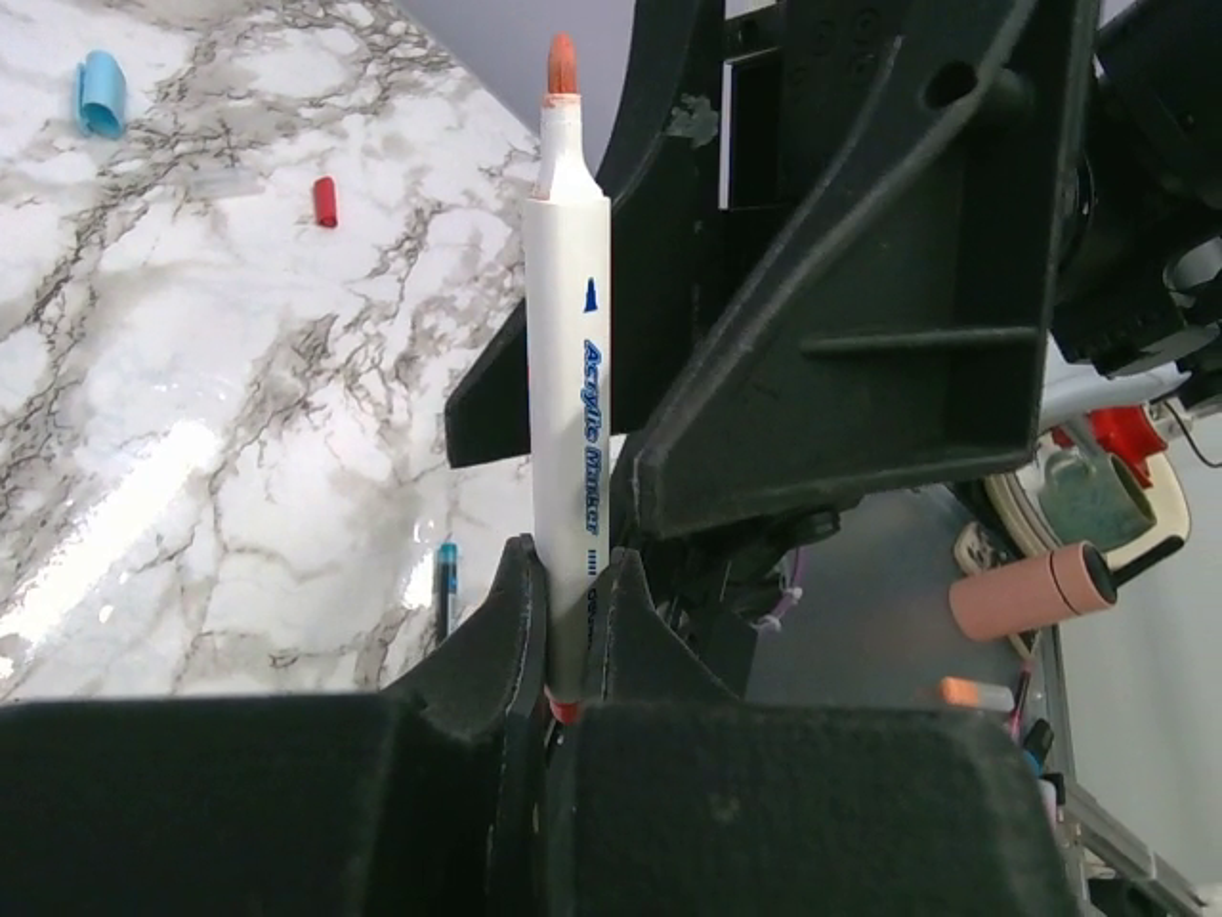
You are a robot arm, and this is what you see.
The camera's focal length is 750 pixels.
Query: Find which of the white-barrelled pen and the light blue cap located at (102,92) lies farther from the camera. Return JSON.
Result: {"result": "light blue cap"}
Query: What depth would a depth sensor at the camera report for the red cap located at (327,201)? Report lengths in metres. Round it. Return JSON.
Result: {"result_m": 0.47}
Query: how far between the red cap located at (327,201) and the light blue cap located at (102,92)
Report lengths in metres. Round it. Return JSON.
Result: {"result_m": 0.12}
